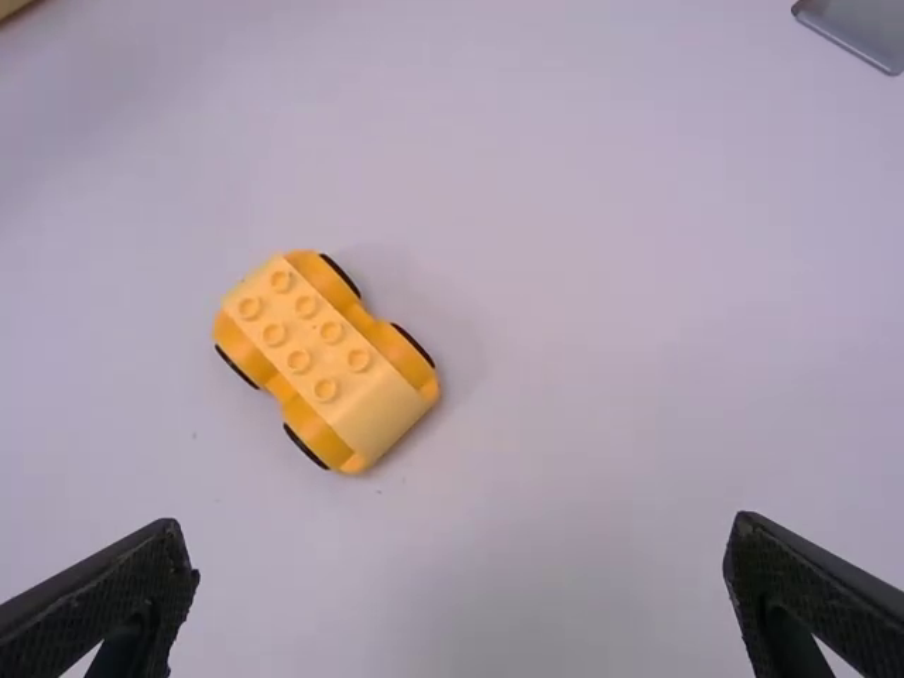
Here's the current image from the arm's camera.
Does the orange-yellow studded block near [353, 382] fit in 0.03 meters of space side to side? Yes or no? no
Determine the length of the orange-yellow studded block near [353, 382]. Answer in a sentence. Based on the photo, the length of the orange-yellow studded block near [353, 382] is estimated at 0.088 meters.
